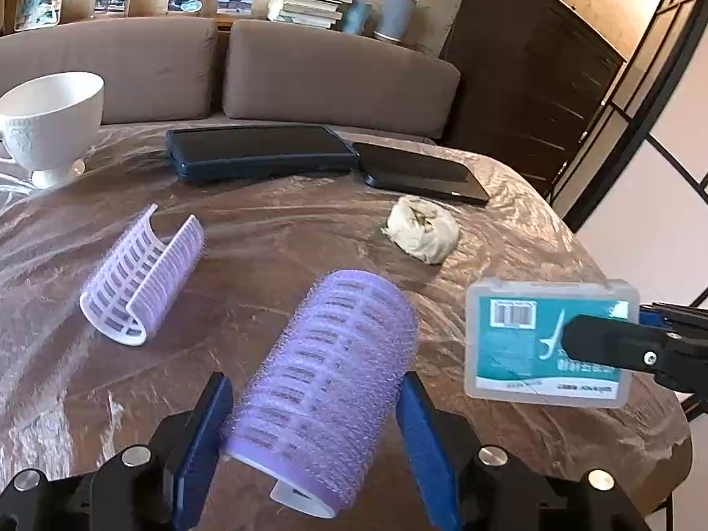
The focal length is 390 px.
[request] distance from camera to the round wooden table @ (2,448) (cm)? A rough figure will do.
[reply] 12
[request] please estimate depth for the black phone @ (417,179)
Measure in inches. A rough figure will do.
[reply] 13
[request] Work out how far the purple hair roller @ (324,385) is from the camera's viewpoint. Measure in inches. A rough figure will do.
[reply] 4
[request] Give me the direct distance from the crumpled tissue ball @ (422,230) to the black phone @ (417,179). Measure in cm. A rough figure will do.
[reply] 10
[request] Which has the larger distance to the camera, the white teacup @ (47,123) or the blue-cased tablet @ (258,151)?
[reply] blue-cased tablet
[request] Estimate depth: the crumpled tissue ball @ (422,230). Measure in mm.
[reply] 255
